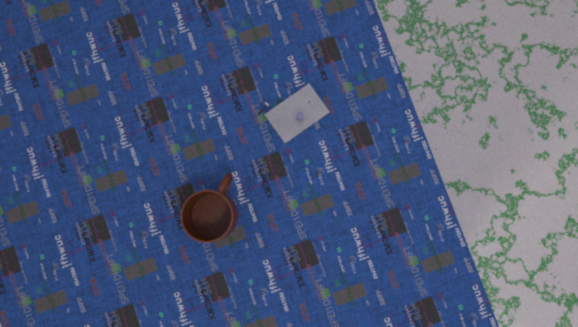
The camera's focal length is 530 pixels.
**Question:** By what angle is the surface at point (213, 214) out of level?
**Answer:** 0°.

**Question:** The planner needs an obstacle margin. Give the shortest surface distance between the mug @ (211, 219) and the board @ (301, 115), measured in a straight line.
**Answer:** 10.8 cm.

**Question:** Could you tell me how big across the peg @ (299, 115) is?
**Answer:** 1.3 cm.

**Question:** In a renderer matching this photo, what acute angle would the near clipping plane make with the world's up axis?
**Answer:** 85°.

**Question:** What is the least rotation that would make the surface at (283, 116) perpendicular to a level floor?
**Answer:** 90°.

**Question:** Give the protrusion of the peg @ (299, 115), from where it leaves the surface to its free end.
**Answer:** 1.7 cm.

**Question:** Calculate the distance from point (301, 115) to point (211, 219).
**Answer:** 23.7 cm.

